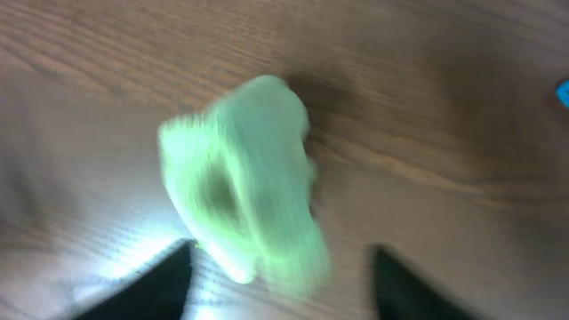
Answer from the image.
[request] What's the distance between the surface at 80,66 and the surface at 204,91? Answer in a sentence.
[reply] It comes to 144mm.
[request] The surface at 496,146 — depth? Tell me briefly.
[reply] Approximately 326mm.
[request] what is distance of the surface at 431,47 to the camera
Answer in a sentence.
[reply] It's about 333mm away.
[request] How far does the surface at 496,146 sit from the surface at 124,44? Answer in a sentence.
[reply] I'd say 441mm.
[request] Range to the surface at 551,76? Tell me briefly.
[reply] Maybe 332mm.
